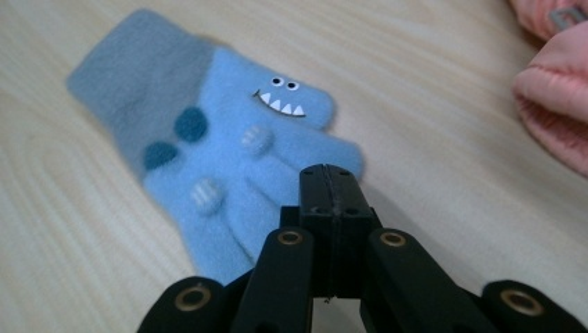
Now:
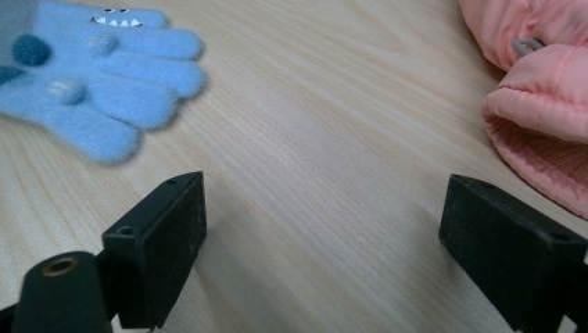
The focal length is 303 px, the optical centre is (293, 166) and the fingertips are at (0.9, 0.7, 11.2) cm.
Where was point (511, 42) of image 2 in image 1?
[548, 11]
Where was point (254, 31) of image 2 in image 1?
[276, 13]
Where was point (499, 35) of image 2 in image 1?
[536, 2]
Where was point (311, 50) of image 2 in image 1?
[335, 30]
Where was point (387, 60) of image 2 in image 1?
[414, 34]
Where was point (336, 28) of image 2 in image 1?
[359, 1]
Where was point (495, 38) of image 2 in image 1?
[532, 4]
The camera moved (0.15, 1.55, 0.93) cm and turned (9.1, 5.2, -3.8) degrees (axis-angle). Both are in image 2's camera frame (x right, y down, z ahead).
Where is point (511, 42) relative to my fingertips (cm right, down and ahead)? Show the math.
Match in image 1: (548, 11)
Lens distortion: small
Without the rotation = (548, 11) rotated by (-9.1, -5.2, 3.8) degrees = (498, 89)
Parallax in y = 89 - 42 = 47 px
Pixels from centre = 89 - 166 = -77 px
Depth = (focal length * move down - pixels from centre * move ahead) / parallax = (303 * 1.55 - (-77) * 0.93) / 47 = (469.65 - (-71.61)) / 47 = 541.26 / 47 = 11.5 cm
Right of the camera ~ 8.4 cm
Down from the camera ~ -4.8 cm
From the fingertips = (right, down, depth) - fingertips = (8.4, -4.8, 11.5) - (0.9, 0.7, 11.2) = (7.5, -5.5, 0.3) cm
If I closed now, would that point be between the fingertips? no
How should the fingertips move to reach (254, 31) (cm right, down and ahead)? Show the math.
Match in image 1: (276, 13)
Lens distortion: small
Without the rotation = (276, 13) rotated by (-9.1, -5.2, 3.8) degrees = (258, 67)
Parallax in y = 67 - 31 = 36 px
Pixels from centre = 67 - 166 = -99 px
Depth = (focal length * move down - pixels from centre * move ahead) / parallax = (303 * 1.55 - (-99) * 0.93) / 36 = (469.65 - (-92.07)) / 36 = 561.72 / 36 = 15.6 cm
Right of the camera = (x - centre x) * depth / focal length = (254 - 293) * 15.6 / 303 = -2.0 cm
Down from the camera = (y - centre y) * depth / focal length = (31 - 166) * 15.6 / 303 = -7.0 cm
From the fingertips = (right, down, depth) - fingertips = (-2.0, -7.0, 15.6) - (0.9, 0.7, 11.2) = (-2.9, -7.7, 4.4) cm
If I closed now, would that point be between the fingertips? no
